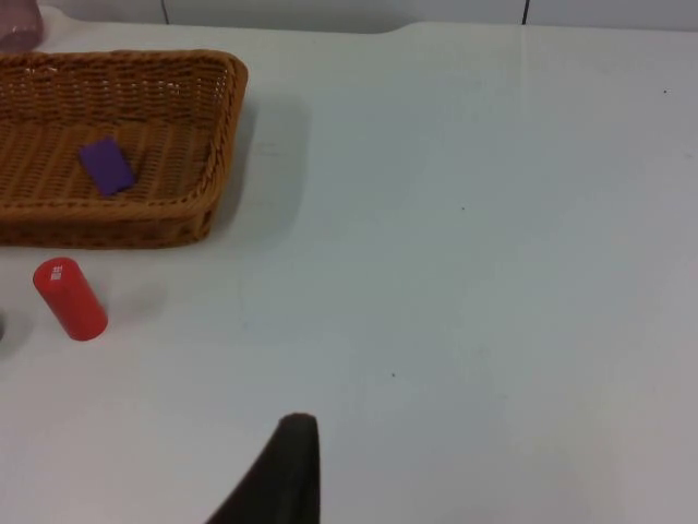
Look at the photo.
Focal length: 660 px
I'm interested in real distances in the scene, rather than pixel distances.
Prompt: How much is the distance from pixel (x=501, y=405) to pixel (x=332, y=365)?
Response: Approx. 11.2 centimetres.

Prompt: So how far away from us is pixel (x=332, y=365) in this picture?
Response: Approx. 44.3 centimetres.

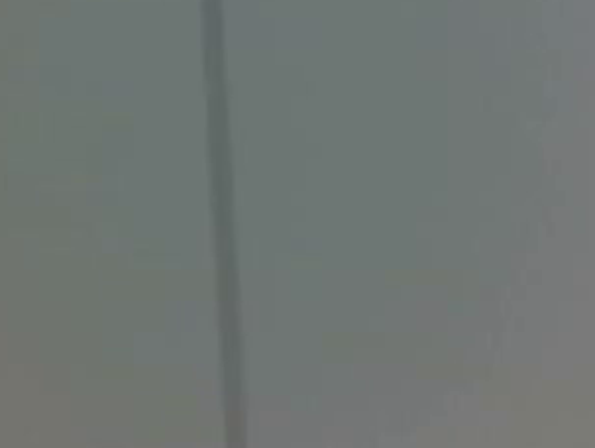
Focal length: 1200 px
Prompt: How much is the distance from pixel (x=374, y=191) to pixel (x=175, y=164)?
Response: Approx. 5.9 centimetres.

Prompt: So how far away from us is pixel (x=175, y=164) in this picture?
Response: Approx. 35.5 centimetres.

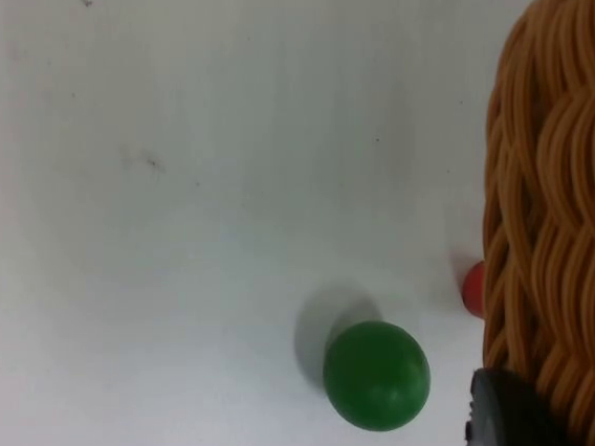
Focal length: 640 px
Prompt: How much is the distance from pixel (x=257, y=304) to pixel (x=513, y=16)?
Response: Approx. 17.8 centimetres.

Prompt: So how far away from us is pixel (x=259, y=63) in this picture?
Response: Approx. 25.3 centimetres.

